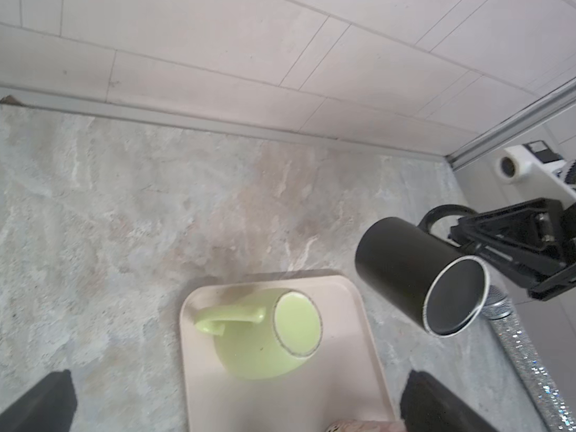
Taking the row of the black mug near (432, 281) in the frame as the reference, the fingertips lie below it.
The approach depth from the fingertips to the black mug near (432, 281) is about 18 cm.
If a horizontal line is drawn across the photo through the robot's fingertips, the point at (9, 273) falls above it.
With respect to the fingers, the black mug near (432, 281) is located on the right.
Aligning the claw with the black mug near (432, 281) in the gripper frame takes 17 cm right and 13 cm down.
